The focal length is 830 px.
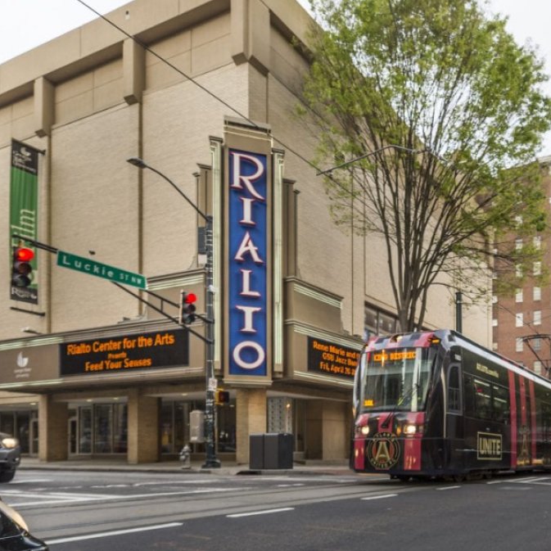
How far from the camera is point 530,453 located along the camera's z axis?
25.5 m

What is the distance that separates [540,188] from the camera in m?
29.0

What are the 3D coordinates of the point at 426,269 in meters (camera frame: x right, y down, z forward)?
(5.57, -0.21, 30.67)

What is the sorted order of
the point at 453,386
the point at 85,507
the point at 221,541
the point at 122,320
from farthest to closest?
1. the point at 122,320
2. the point at 453,386
3. the point at 85,507
4. the point at 221,541

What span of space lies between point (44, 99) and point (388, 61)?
2029 centimetres

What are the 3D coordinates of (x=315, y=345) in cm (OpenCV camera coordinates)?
(161, 283, 3328)

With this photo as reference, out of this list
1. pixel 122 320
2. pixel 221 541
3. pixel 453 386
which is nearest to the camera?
pixel 221 541

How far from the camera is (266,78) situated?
1390 inches

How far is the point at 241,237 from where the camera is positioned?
104ft

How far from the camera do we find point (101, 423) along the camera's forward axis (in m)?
38.7

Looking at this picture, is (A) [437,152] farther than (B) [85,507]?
Yes

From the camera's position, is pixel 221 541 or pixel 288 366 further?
pixel 288 366

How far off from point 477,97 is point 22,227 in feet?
72.4

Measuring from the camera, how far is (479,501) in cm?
1377

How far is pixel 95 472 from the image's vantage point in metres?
29.0

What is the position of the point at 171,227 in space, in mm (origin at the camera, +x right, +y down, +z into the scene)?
(-4435, -2060, 35375)

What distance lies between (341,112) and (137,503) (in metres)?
19.0

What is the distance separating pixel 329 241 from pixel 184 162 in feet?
25.7

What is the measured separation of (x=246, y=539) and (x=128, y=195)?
29.8 m

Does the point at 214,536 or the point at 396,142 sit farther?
the point at 396,142

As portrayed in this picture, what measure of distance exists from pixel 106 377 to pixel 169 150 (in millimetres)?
10252

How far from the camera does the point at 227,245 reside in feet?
103

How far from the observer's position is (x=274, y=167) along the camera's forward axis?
3294 centimetres
